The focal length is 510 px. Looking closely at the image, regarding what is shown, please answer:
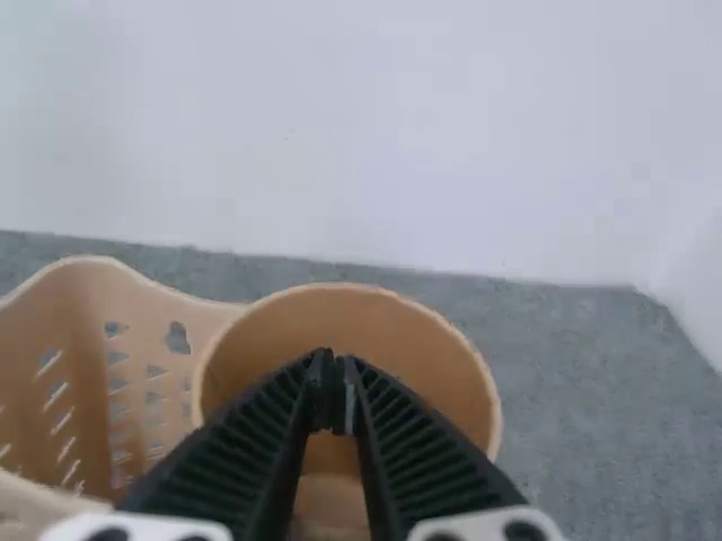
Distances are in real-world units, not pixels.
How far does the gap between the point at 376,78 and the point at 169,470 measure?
35.1 cm

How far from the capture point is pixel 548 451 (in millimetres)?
345

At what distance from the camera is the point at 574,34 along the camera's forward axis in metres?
0.387

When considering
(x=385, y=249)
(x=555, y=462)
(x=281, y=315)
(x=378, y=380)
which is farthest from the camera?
(x=385, y=249)

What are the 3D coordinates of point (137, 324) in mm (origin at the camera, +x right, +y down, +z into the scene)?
(-83, 19, 180)

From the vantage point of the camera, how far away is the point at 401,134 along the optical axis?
0.418 meters

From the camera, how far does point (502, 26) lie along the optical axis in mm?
374

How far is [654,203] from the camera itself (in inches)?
20.28

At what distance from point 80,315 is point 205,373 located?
81 millimetres

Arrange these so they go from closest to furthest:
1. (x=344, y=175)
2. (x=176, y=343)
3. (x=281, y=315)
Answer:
(x=281, y=315), (x=176, y=343), (x=344, y=175)

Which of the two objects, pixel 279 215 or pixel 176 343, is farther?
pixel 279 215

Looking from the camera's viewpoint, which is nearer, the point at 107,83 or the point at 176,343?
the point at 176,343

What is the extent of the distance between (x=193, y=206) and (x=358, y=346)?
317mm

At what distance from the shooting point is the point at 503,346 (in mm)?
412

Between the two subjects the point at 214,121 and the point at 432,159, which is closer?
the point at 214,121

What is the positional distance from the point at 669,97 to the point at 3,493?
0.508 metres

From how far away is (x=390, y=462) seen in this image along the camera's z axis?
0.298ft

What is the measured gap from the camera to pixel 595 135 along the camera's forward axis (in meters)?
0.450

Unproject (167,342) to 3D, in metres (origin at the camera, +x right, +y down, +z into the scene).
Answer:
(-0.075, 0.026, 0.188)

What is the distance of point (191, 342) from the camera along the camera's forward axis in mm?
179

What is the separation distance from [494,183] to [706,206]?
0.236 metres

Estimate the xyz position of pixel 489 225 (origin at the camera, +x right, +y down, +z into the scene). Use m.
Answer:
(0.114, -0.044, 0.496)

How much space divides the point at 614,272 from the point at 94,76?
52.9 cm
